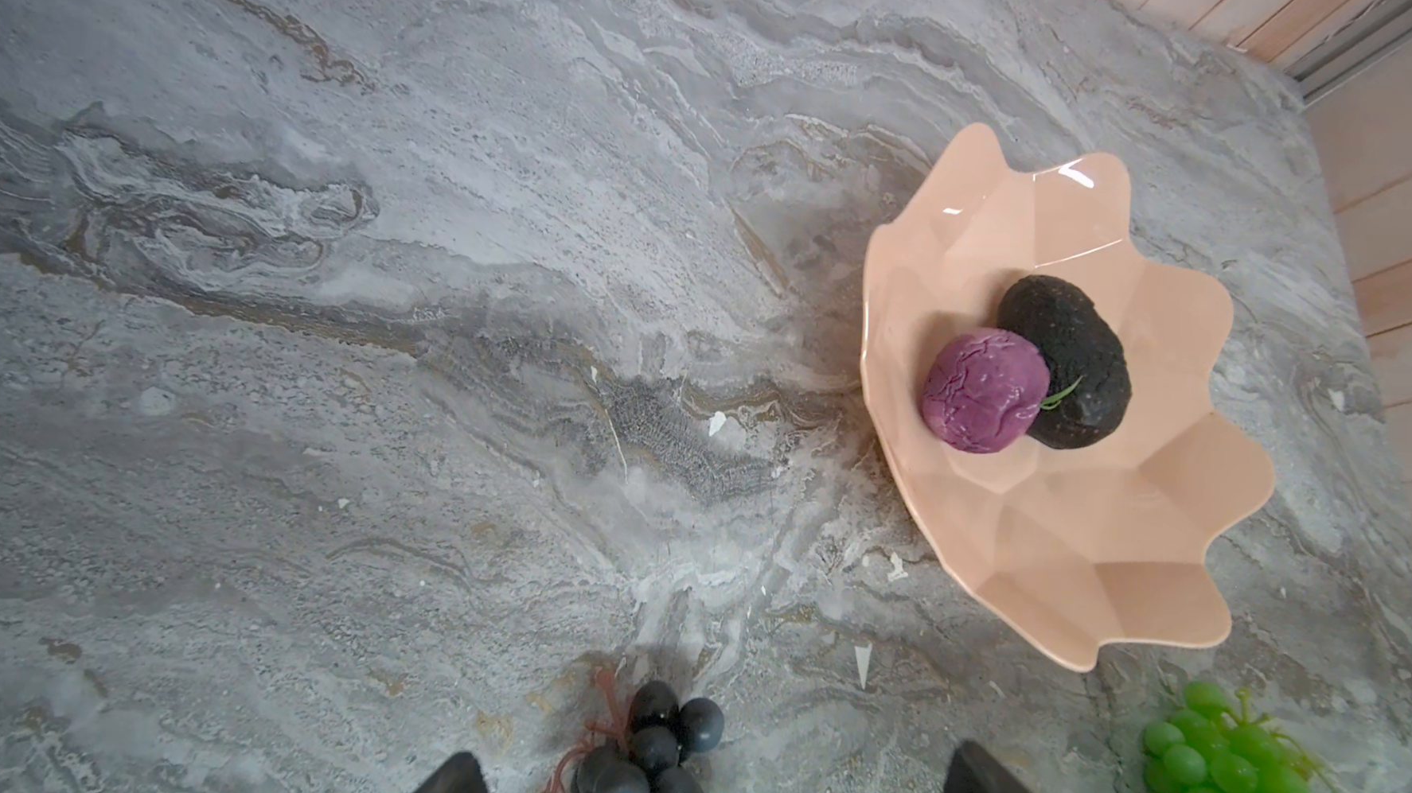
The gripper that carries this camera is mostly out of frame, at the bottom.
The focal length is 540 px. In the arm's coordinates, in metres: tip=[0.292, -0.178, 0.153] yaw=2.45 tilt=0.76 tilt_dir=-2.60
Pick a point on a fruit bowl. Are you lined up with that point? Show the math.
Fruit bowl: at (1072, 538)
Going straight down, the gripper lands at: (606, 684)
Gap right in the picture ≈ 0.251 m
Gap up in the picture ≈ 0.064 m
Picture right, in the arm's axes = (cos(yaw), sin(yaw)) = (cos(2.45), sin(2.45)) = (-0.770, 0.638)
Picture up, in the arm's axes = (-sin(yaw), cos(yaw)) = (-0.638, -0.770)
Move = gap right × picture right + gap up × picture up = 0.251 × (-0.770, 0.638) + 0.064 × (-0.638, -0.770) = (-0.234, 0.111) m
Target = tip + move = (0.292, -0.178) + (-0.234, 0.111) = (0.058, -0.067) m
Length of the move = √((-0.234)² + 0.111²) = 0.259 m
Lined up (within 0.02 m)? 0.259 ≥ 0.02, so no
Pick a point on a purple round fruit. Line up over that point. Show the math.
Purple round fruit: at (987, 382)
Going straight down, the gripper lands at: (606, 684)
Gap right in the picture ≈ 0.165 m
Gap up in the picture ≈ 0.125 m
Picture right, in the arm's axes = (cos(yaw), sin(yaw)) = (cos(2.45), sin(2.45)) = (-0.770, 0.638)
Picture up, in the arm's axes = (-sin(yaw), cos(yaw)) = (-0.638, -0.770)
Move = gap right × picture right + gap up × picture up = 0.165 × (-0.770, 0.638) + 0.125 × (-0.638, -0.770) = (-0.207, 0.009) m
Target = tip + move = (0.292, -0.178) + (-0.207, 0.009) = (0.085, -0.169) m
Length of the move = √((-0.207)² + 0.009²) = 0.207 m
Lined up already (within 0.02 m)? 0.207 ≥ 0.02, so no
